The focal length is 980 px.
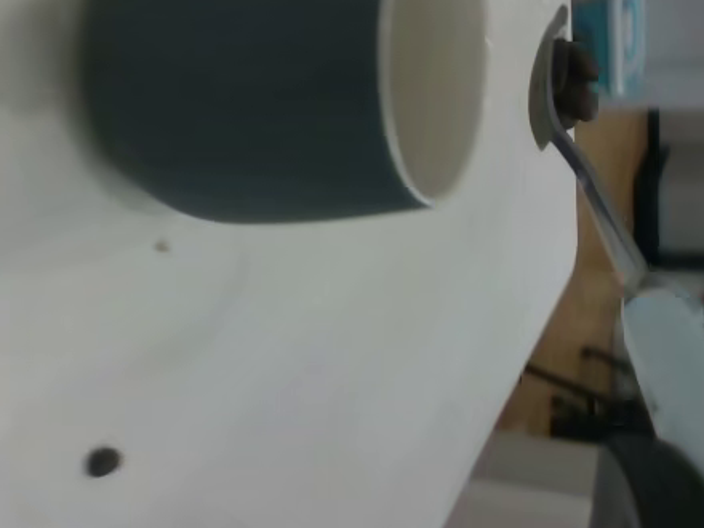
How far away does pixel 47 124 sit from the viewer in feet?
0.832

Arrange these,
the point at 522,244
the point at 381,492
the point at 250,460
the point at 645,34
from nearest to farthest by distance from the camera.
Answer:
the point at 250,460 → the point at 381,492 → the point at 522,244 → the point at 645,34

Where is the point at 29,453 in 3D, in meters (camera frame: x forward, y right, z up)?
(0.256, -0.085, -0.050)

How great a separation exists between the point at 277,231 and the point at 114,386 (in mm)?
103

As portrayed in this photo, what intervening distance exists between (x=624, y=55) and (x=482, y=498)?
849mm

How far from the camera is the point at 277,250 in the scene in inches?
14.45

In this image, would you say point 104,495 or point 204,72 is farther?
point 104,495

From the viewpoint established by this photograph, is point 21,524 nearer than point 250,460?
Yes

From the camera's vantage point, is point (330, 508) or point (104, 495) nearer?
point (104, 495)

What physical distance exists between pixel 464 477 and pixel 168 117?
1.343 feet

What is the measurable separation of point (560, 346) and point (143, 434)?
2929mm

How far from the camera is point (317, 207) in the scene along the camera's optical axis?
251 mm

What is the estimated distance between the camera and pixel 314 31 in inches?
8.82

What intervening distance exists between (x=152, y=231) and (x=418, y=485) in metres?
0.281

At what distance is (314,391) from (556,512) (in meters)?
1.538

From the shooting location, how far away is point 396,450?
1.610ft

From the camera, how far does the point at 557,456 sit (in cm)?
212.8

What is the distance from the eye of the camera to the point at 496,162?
24.08 inches

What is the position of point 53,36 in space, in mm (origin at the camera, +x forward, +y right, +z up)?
(254, -77, 59)

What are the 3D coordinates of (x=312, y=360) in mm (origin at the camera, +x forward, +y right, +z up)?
(400, -16, -40)

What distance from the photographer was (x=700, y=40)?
152.6cm

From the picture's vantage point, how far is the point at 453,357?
1.855 feet

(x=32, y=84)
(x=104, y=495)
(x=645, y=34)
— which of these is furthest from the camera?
(x=645, y=34)
